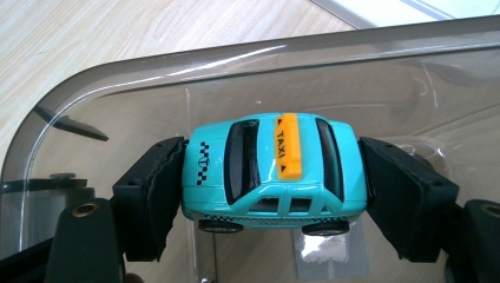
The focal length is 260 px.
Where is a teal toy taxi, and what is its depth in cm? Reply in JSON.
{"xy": [272, 172], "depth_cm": 7.6}
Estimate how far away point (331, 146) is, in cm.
8.5
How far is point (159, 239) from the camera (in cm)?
7.2
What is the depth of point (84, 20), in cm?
22.7
